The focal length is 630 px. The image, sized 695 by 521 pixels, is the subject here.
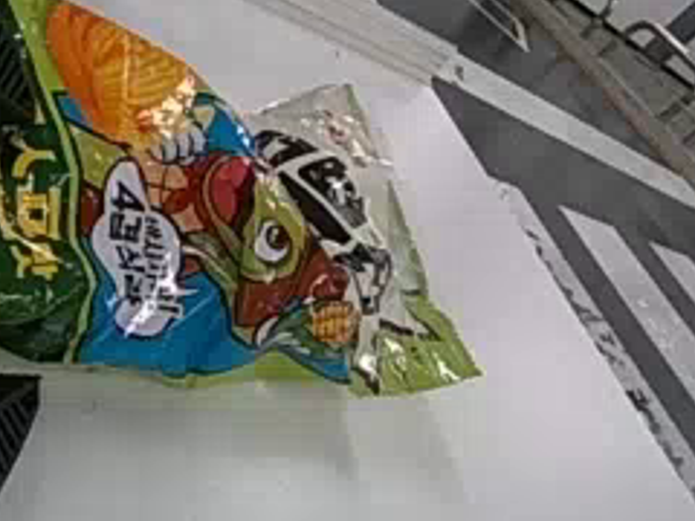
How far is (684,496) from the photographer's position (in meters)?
0.42

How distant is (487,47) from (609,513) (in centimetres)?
494.8

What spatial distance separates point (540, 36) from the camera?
22.130 feet

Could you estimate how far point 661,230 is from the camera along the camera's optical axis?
4.41 metres

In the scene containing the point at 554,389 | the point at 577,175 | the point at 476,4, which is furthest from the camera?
the point at 476,4

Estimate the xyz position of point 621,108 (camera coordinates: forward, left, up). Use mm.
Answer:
(6657, -2677, 1517)

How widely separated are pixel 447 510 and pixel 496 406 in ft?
0.29

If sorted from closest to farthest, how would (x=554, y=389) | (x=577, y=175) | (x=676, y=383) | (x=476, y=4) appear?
(x=554, y=389) → (x=676, y=383) → (x=577, y=175) → (x=476, y=4)

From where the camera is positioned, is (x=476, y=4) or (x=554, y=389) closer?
(x=554, y=389)

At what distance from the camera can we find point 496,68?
4625 mm

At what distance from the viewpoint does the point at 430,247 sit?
43.0 centimetres

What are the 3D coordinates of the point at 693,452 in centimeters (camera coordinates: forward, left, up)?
(244.0, -120.9, -68.3)

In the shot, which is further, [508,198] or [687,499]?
[508,198]

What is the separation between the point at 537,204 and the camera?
3.17 meters

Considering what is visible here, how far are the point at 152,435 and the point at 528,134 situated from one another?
3.97 m

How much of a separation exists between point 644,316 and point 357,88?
2894 millimetres

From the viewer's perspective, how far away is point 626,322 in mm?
2882

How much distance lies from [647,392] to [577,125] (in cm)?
290.3

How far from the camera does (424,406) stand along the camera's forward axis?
31.8 centimetres

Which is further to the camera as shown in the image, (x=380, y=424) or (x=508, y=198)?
(x=508, y=198)

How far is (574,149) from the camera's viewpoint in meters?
4.39

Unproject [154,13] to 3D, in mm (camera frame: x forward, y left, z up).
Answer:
(402, 128, 166)

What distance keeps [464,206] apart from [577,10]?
946.7cm
